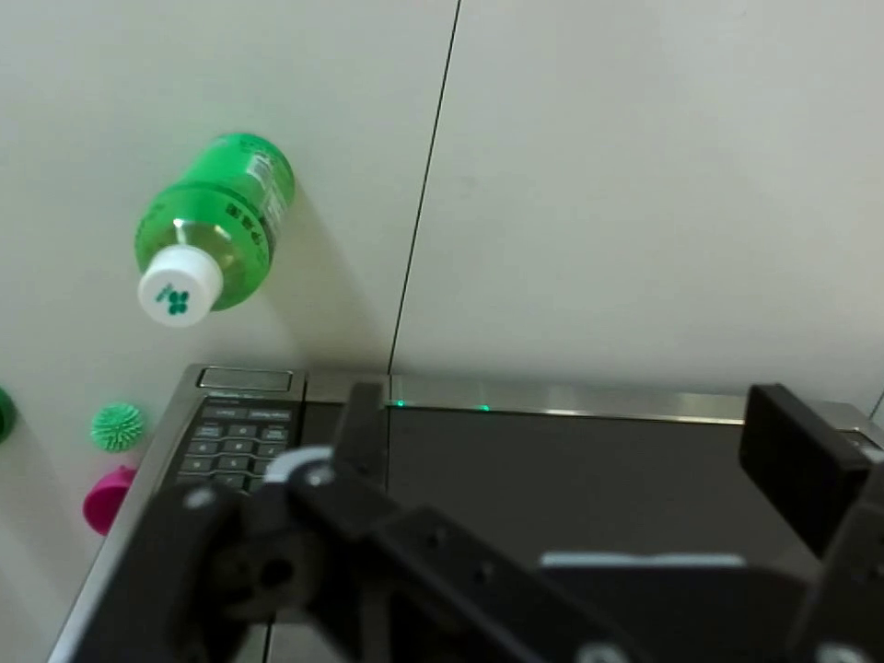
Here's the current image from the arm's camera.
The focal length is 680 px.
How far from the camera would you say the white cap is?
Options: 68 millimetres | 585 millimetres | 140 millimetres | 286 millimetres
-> 286 millimetres
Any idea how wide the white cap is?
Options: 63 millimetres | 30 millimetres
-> 30 millimetres
